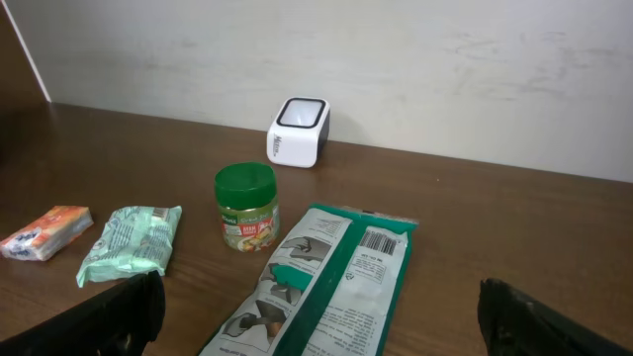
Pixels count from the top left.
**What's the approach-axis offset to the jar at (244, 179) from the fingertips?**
236 mm.

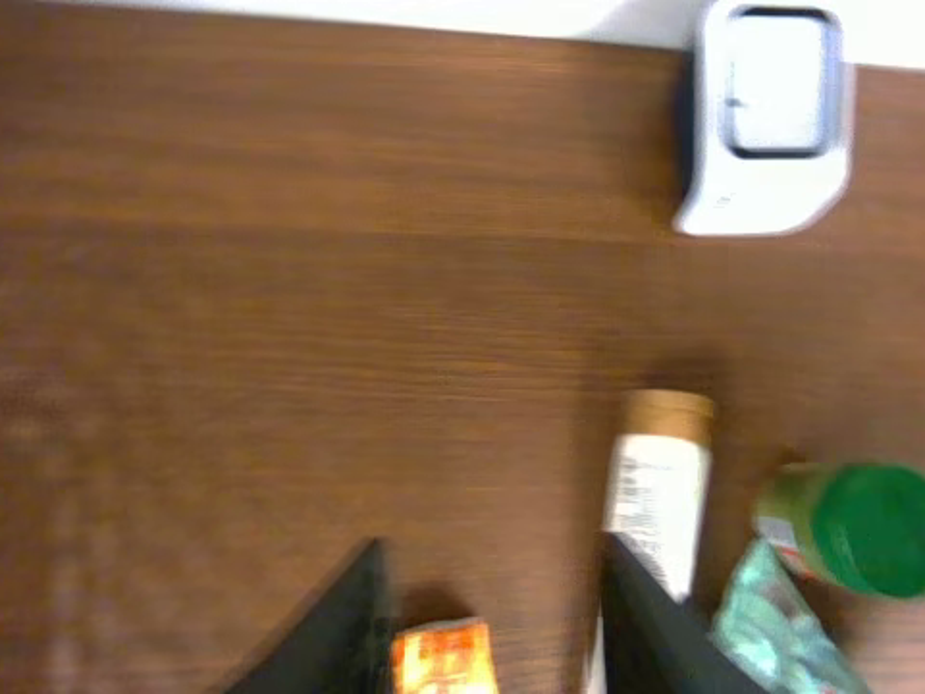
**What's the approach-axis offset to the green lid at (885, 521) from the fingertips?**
169 mm.

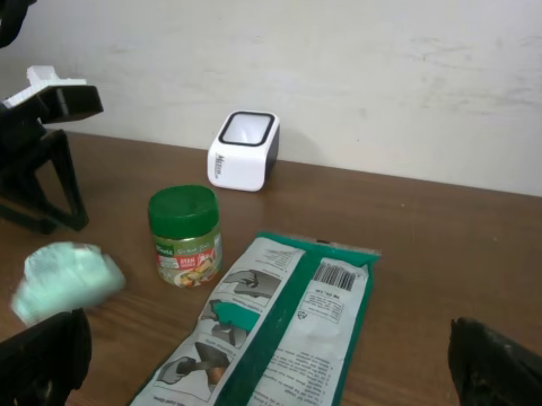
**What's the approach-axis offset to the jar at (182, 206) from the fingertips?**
234 mm.

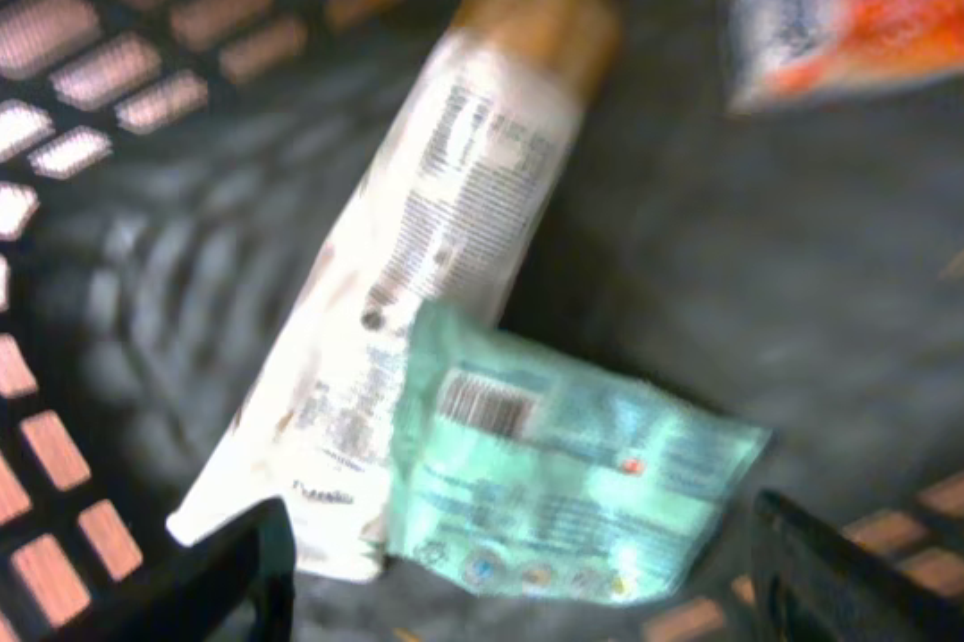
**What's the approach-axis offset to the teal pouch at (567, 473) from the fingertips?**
67 mm.

